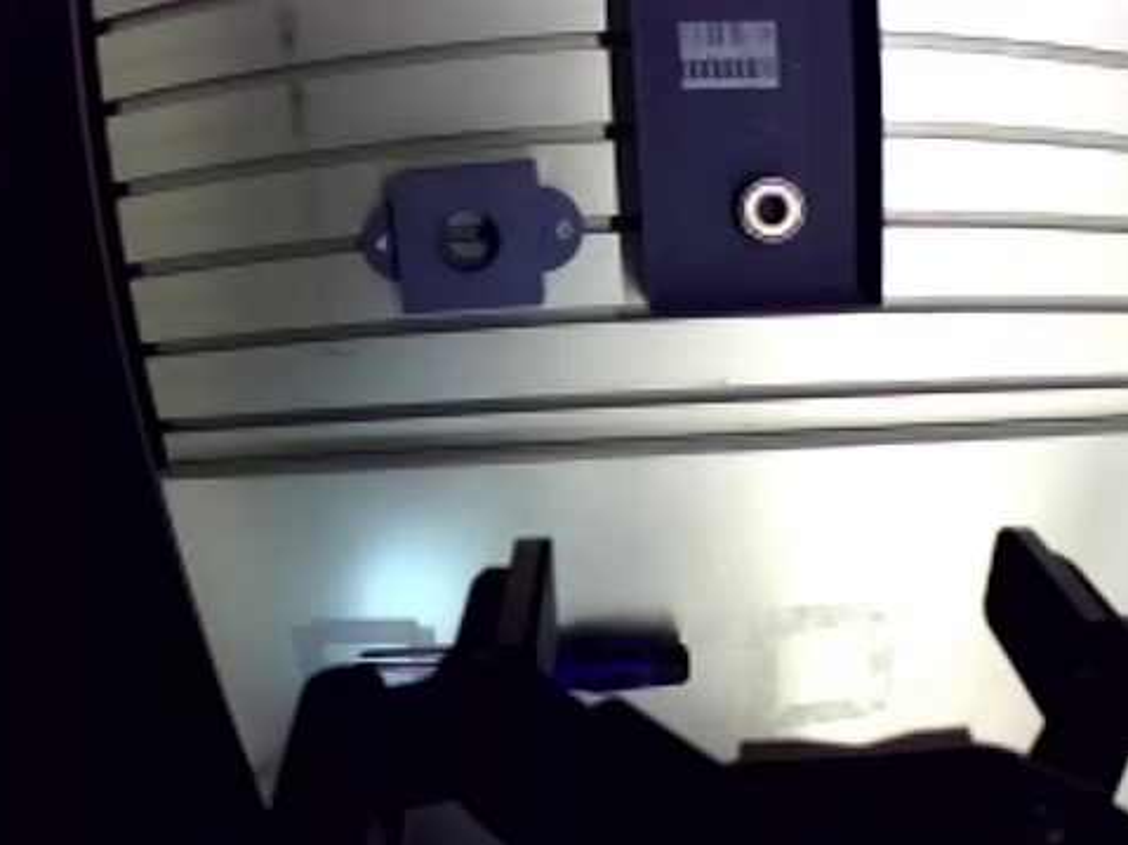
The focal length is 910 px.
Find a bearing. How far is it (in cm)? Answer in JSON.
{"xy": [773, 208], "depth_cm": 46.0}
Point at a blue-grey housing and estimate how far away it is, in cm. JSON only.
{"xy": [465, 234], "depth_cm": 46.7}
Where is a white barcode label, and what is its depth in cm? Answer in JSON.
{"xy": [731, 52], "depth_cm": 43.0}
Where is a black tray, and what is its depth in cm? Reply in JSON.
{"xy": [719, 245], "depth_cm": 47.1}
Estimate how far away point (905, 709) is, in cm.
58.7
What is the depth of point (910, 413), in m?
0.515
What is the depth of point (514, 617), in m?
0.136
